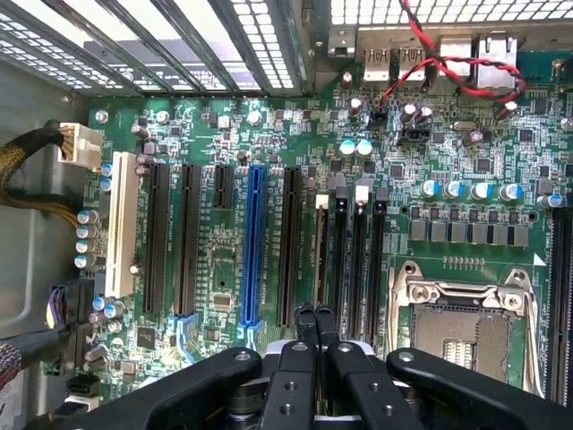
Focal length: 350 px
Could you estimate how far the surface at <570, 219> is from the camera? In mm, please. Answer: 179 mm
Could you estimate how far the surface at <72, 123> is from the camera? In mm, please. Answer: 221 mm
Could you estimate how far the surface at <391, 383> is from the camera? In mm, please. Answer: 87 mm
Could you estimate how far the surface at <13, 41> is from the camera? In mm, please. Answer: 156 mm
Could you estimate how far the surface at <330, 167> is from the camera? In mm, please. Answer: 202 mm
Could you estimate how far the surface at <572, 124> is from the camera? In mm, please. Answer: 183 mm
